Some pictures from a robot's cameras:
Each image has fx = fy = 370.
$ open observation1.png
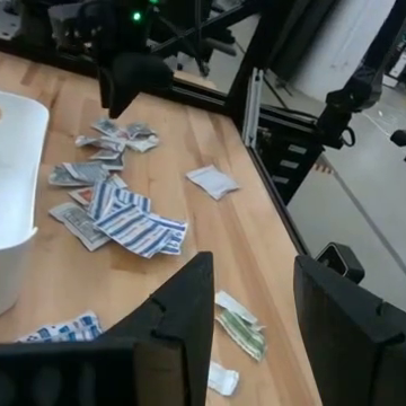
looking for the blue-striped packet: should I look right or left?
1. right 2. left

2.

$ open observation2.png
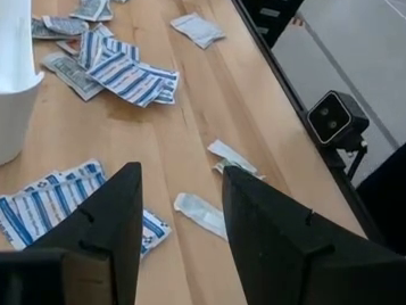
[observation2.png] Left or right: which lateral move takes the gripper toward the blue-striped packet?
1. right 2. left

2.

